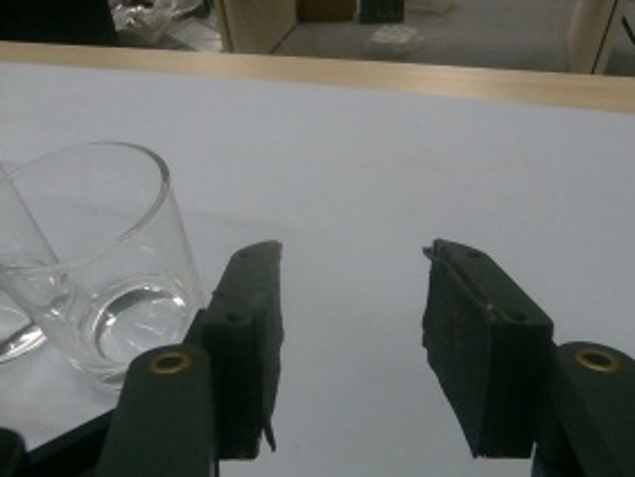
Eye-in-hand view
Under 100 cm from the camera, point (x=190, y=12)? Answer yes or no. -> No.
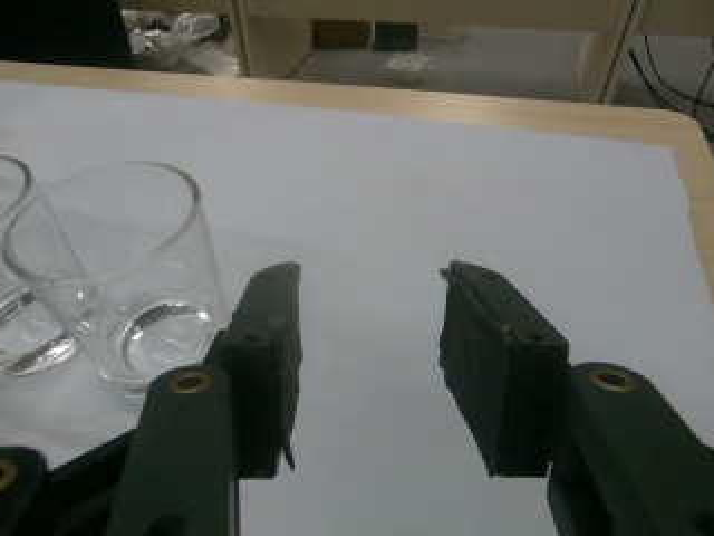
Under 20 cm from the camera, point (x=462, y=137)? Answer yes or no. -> No.
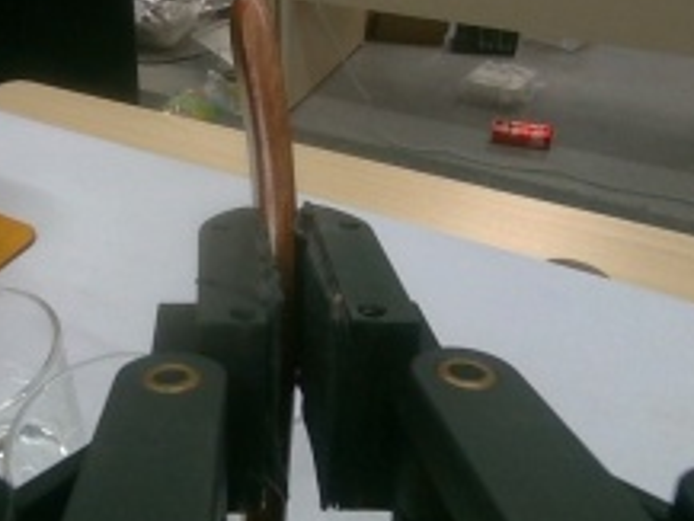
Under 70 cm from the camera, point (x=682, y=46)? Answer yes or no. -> No.
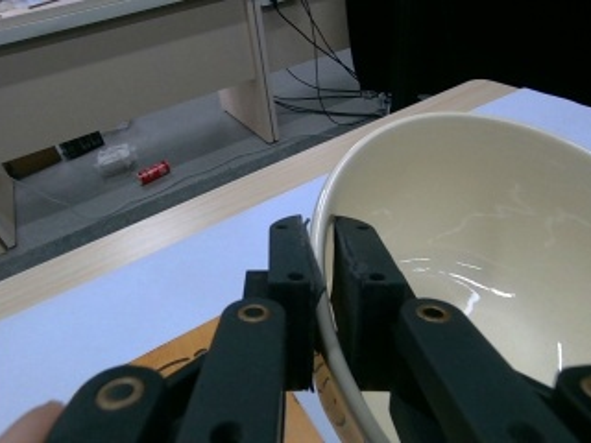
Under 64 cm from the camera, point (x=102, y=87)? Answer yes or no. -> No.
